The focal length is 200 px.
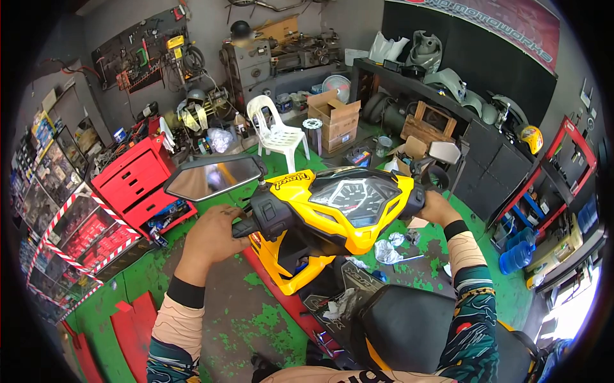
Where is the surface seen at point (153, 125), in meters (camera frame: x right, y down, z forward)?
(-1.351, -0.521, 1.220)

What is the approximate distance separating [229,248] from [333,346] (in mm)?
1080

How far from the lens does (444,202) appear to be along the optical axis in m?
0.439

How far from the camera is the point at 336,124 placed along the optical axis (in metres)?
1.998

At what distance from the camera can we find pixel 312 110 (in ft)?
6.618

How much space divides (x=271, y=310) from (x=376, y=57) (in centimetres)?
269.2

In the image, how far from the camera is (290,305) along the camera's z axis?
3.547 feet

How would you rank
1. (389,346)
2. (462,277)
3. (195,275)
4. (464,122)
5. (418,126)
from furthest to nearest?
(418,126)
(464,122)
(389,346)
(462,277)
(195,275)

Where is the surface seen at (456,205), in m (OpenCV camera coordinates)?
(1.670, 0.228, 1.800)

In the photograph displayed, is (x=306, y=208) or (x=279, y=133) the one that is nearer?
(x=306, y=208)

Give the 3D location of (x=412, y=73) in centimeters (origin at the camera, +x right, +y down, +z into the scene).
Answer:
(100.0, -112.1, 153.4)

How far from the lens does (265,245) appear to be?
49.3 cm

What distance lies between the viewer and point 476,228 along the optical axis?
1541 millimetres

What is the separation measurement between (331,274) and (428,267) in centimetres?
108.4

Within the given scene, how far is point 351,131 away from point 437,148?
1.887 m

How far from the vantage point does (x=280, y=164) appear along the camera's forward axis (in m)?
2.020

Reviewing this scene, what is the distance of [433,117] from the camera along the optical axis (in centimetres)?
169.0

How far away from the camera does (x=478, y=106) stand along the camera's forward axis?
113.6 centimetres

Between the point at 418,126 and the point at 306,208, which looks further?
the point at 418,126

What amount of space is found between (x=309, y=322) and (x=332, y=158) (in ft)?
5.664

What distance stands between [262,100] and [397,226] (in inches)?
65.64

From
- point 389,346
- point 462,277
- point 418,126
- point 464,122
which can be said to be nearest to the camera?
point 462,277

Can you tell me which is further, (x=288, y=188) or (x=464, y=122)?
(x=464, y=122)
